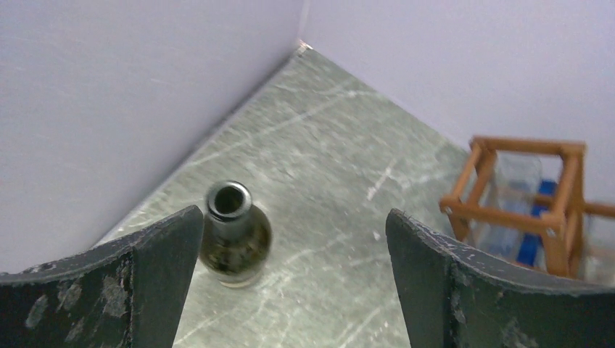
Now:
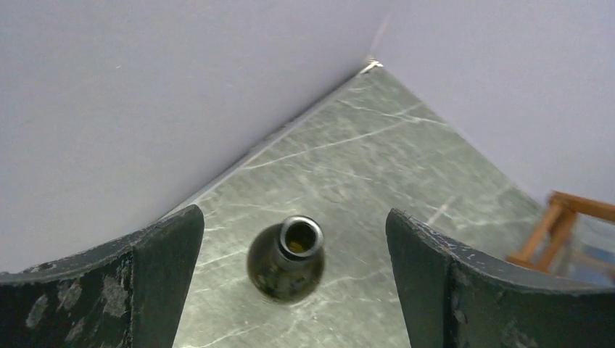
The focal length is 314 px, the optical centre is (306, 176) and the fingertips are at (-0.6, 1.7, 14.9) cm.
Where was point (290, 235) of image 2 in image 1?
[219, 200]
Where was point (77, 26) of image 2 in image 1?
out of view
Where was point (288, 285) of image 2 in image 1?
[238, 257]
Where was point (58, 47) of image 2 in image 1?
out of view
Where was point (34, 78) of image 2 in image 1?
out of view
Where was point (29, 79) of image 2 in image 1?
out of view
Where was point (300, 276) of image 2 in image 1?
[247, 246]
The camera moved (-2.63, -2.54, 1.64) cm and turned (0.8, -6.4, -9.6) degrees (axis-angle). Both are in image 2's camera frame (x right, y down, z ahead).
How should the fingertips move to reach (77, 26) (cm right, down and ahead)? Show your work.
In image 1: out of view, so can't triangulate
Depth ≈ 20.7 cm
Right of the camera ≈ -15.3 cm
Down from the camera ≈ -10.0 cm
From the fingertips = (right, down, depth) - fingertips = (-15.3, -10.0, 20.7) - (-0.6, 1.7, 14.9) = (-14.7, -11.7, 5.8) cm
If I closed now, would that point be between the fingertips? no
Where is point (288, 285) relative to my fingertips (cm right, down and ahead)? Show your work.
In image 1: (238, 257)
Lens distortion: small
With the camera's turn undone = (238, 257) rotated by (-0.8, 6.4, 9.6) degrees = (261, 251)
Shift in y = 251 - 285 = -34 px
Pixels from centre = 251 - 176 = 75 px
Depth = (focal length * move down - pixels from centre * move ahead) / shift = (314 * (-2.54) - 75 * 1.64) / (-34) = (-797.56 - 123) / (-34) = -920.56 / (-34) = 27.1 cm
Right of the camera = (x - centre x) * depth / focal length = (288 - 306) * 27.1 / 314 = -1.6 cm
Down from the camera = (y - centre y) * depth / focal length = (285 - 176) * 27.1 / 314 = 9.4 cm
From the fingertips = (right, down, depth) - fingertips = (-1.6, 9.4, 27.1) - (-0.6, 1.7, 14.9) = (-1.0, 7.7, 12.2) cm
If I closed now, would that point be between the fingertips? no
